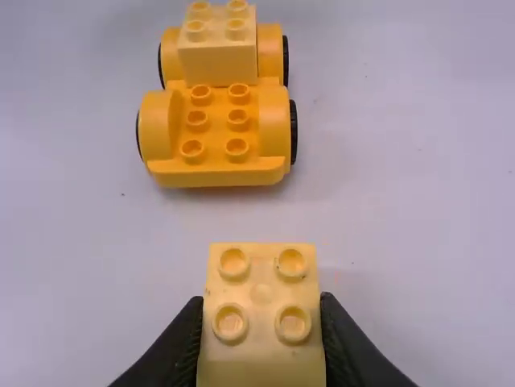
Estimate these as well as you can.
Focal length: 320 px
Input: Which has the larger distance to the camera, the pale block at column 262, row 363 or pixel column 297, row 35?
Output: Pixel column 297, row 35 is the more distant one.
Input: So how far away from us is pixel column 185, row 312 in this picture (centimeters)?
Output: 8.1 centimeters, roughly.
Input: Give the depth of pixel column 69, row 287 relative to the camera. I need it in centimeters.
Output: I'd estimate 11.1 centimeters.
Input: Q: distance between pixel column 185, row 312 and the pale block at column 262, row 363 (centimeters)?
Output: 2.3 centimeters or so.
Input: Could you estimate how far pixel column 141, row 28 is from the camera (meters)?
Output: Roughly 0.212 meters.
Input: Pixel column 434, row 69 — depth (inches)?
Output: It's 6.9 inches away.
